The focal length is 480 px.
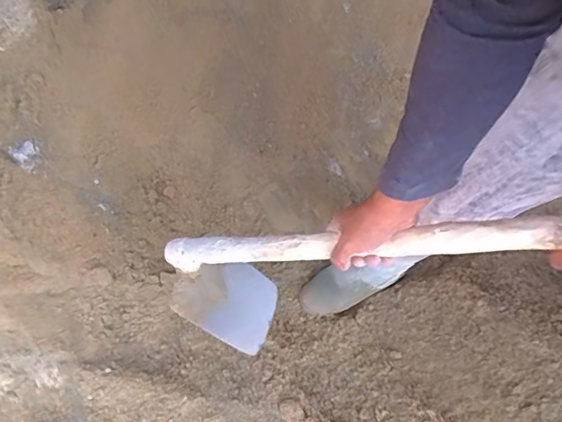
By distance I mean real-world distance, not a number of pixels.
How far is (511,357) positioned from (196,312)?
0.649 meters

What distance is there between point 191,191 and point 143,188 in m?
0.117

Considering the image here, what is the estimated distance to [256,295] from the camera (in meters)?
0.936

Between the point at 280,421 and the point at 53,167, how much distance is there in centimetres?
70.9

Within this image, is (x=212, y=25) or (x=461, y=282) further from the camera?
(x=212, y=25)

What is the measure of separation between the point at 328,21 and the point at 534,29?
1.072m

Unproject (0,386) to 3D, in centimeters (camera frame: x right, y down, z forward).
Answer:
(-61.7, 38.5, 102.7)

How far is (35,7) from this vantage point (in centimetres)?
100.2

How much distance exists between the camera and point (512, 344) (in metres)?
1.020

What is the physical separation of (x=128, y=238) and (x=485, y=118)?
0.889m

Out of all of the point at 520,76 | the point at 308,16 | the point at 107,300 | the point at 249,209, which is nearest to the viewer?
the point at 520,76

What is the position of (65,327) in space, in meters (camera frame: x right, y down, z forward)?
(-0.499, 0.270, 1.090)

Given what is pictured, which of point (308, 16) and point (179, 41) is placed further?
point (308, 16)

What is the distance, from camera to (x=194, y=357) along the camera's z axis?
1.069m

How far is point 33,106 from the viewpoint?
993mm

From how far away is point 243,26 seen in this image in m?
1.302

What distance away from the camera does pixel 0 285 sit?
1.000 m

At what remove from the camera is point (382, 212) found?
57.9 cm

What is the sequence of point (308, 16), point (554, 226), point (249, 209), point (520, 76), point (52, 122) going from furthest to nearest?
point (308, 16) > point (249, 209) > point (52, 122) > point (554, 226) > point (520, 76)

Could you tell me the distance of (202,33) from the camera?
124.0cm

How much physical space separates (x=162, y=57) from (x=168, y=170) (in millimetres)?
281

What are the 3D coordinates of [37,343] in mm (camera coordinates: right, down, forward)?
(-545, 296, 1049)

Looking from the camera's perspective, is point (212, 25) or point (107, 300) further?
point (212, 25)
